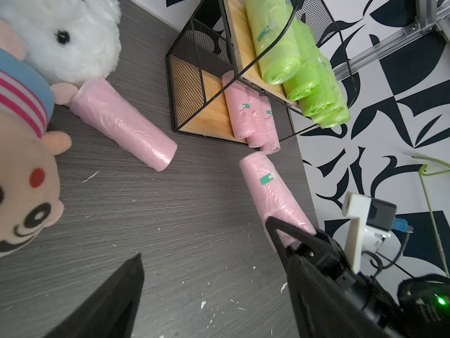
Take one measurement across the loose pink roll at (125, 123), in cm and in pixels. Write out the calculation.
True size ≈ 4.9 cm
Opposite edges: (113, 140), (137, 110)
Size in the image = √((137 - 113)² + (140 - 110)²) = 38 px
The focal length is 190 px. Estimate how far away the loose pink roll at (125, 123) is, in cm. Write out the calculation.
Distance = focal length × true size / size in the image = 190 × 4.9 / 38 = 24.5 cm
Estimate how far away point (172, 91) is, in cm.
35.7
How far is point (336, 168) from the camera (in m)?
0.69
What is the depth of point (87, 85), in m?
0.22
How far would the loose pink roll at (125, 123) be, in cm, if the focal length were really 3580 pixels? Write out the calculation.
Distance = focal length × true size / size in the image = 3580 × 4.9 / 38 = 461.6 cm
